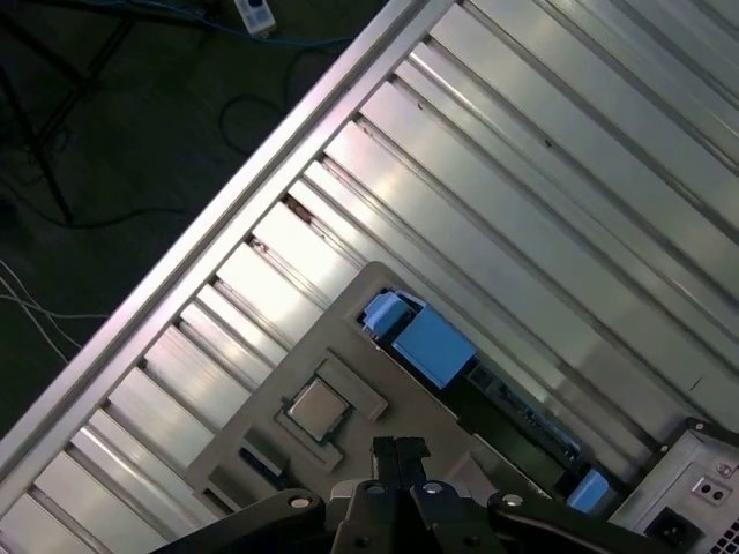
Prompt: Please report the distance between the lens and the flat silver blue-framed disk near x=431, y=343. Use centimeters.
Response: 17.6 centimeters

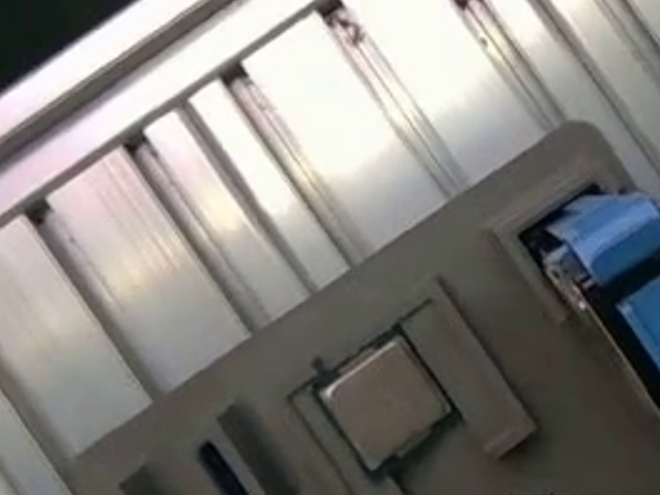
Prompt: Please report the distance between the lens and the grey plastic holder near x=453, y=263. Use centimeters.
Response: 32.6 centimeters

